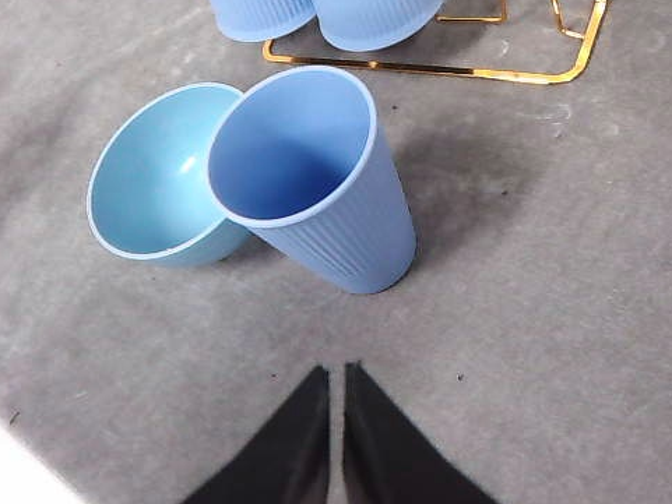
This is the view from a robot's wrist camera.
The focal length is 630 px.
Query: Find the distance between point (105, 312) and the camera. Use centimetres.
Result: approx. 41.3 centimetres
Query: Where in the image do you see the bowl, and how far from the camera (in centimetres)?
Result: (155, 182), 41.1 centimetres
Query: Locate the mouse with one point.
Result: I don't see the mouse anywhere in the frame.
Query: Please give distance of point (215, 298) from point (595, 80). Use centimetres.
Result: approx. 25.1 centimetres
